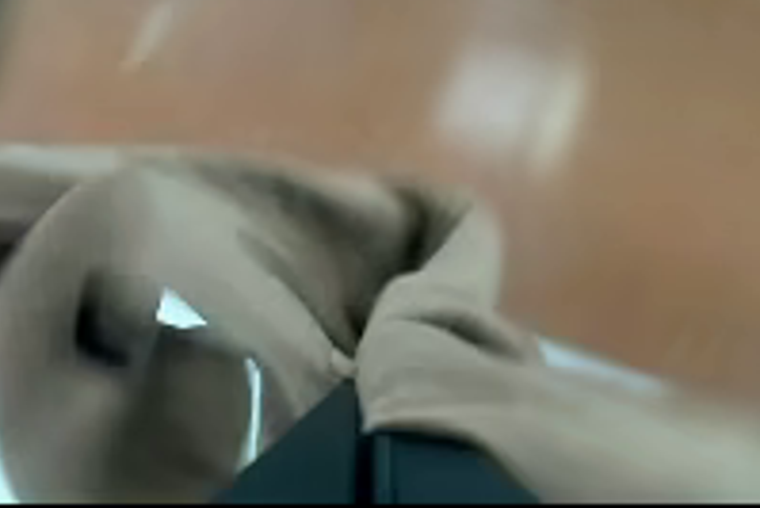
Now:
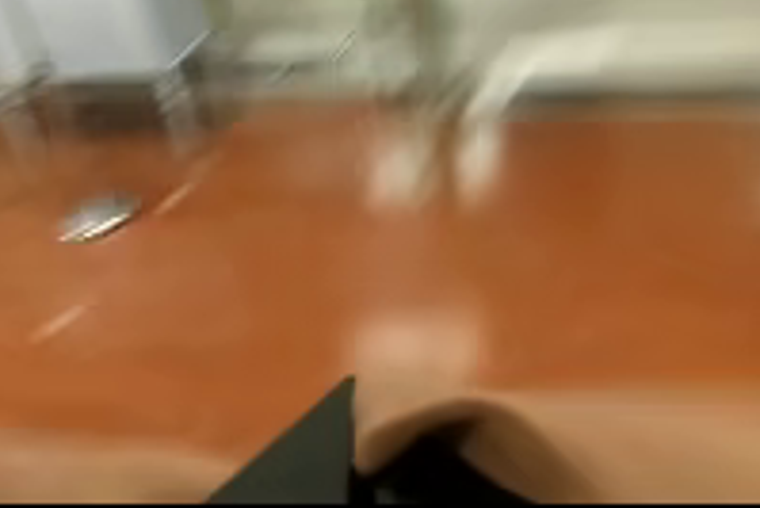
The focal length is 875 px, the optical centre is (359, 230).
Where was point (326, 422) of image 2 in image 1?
on the gripper
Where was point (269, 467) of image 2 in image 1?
on the gripper
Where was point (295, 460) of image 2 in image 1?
on the gripper
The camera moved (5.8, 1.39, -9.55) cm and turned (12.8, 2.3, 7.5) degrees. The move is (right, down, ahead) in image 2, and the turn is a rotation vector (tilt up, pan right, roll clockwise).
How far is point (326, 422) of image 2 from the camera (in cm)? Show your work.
In image 1: it moves with the camera, so can't triangulate
Estimated depth ≈ 16.6 cm
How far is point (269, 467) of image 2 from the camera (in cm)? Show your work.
In image 1: it moves with the camera, so can't triangulate
Estimated depth ≈ 14.3 cm
